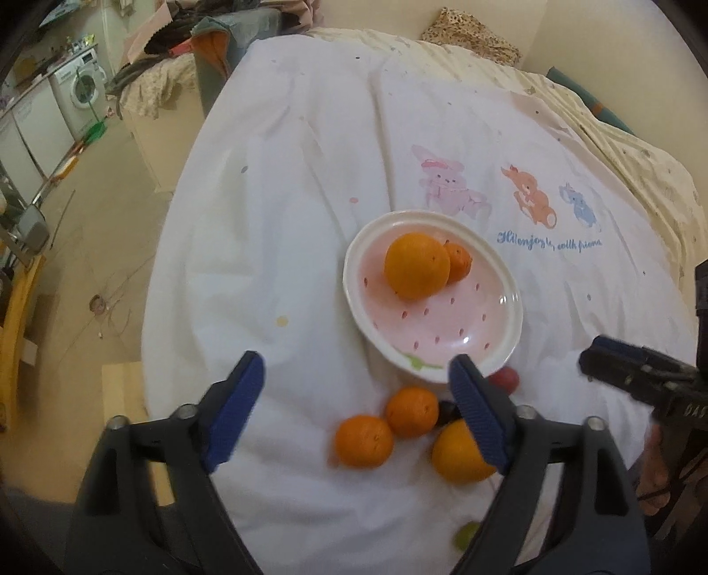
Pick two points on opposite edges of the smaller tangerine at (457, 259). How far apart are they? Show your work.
Physical span ≈ 3.9 cm
Edges: (456, 243), (460, 280)
Span in the image = √((460 - 456)² + (280 - 243)²) = 37 px
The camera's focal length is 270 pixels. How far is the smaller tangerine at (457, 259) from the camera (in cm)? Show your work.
Distance = focal length × physical span / span in the image = 270 × 3.9 / 37 = 28.5 cm
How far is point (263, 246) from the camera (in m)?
0.243
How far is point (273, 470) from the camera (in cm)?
16.3
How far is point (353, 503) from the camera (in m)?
0.159
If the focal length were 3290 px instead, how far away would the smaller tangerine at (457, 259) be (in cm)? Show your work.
Distance = focal length × physical span / span in the image = 3290 × 3.9 / 37 = 346.8 cm
